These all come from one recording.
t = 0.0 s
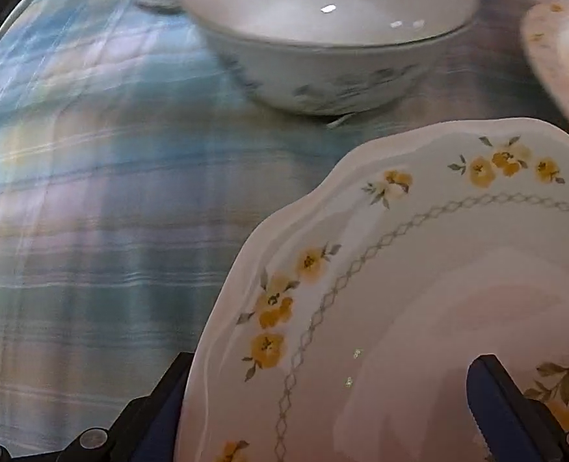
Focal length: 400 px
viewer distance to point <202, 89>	23.2 centimetres.
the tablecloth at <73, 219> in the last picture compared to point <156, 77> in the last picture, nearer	The tablecloth at <73, 219> in the last picture.
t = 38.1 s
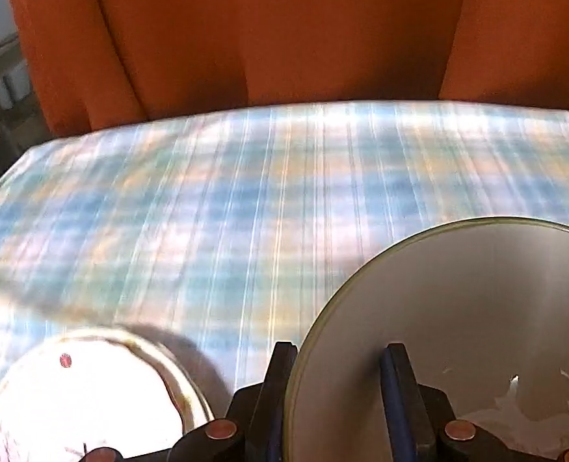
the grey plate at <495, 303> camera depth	12.2 centimetres.
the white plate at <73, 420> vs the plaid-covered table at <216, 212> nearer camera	The white plate.
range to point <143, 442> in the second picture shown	21.6 centimetres.
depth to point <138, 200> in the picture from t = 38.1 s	41.3 centimetres.
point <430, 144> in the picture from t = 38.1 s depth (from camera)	43.8 centimetres.
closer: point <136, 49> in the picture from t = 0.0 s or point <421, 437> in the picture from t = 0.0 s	Point <421, 437> in the picture from t = 0.0 s.
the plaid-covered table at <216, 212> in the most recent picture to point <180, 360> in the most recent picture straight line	15.5 centimetres.
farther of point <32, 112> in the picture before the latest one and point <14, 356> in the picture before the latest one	Point <32, 112> in the picture before the latest one.
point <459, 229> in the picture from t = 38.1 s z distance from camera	11.5 centimetres.
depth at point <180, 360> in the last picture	28.5 centimetres.
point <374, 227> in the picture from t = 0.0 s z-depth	11.6 centimetres.
